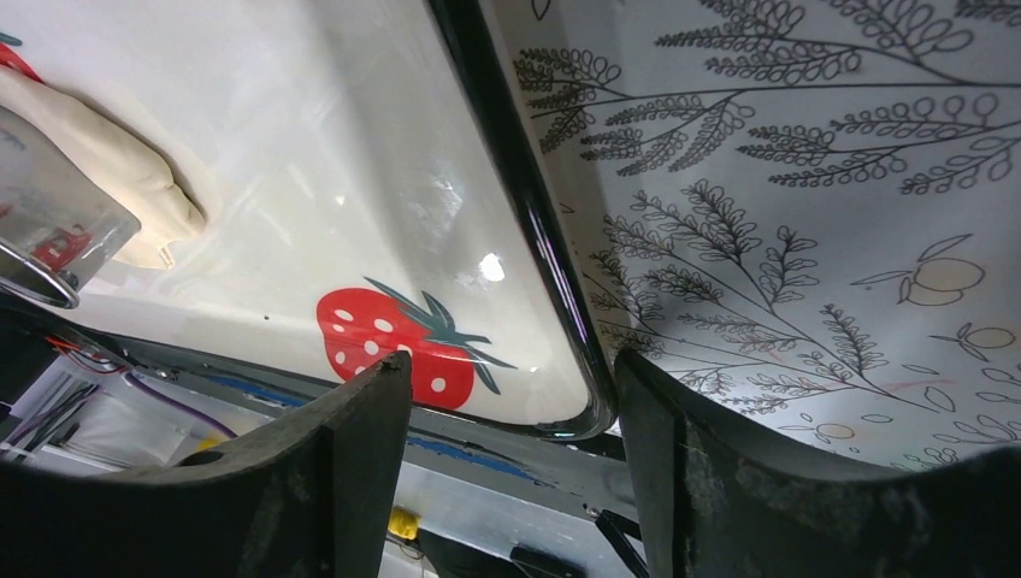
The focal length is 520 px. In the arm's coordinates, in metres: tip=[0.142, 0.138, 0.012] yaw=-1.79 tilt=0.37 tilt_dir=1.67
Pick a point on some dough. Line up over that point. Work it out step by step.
Dough: at (113, 169)
Where the gripper would land: (516, 350)
Gap right in the picture ≈ -0.111 m
Gap up in the picture ≈ 0.040 m
Picture right, in the arm's axes = (cos(yaw), sin(yaw)) = (cos(-1.79), sin(-1.79)) = (-0.217, -0.976)
Picture up, in the arm's axes = (-sin(yaw), cos(yaw)) = (0.976, -0.217)
Move = gap right × picture right + gap up × picture up = -0.111 × (-0.217, -0.976) + 0.040 × (0.976, -0.217) = (0.063, 0.100) m
Goal = tip + move = (0.142, 0.138) + (0.063, 0.100) = (0.205, 0.238) m
Distance to move = √(0.063² + 0.100²) = 0.118 m
Already lined up (within 0.02 m)? 0.118 ≥ 0.02, so no
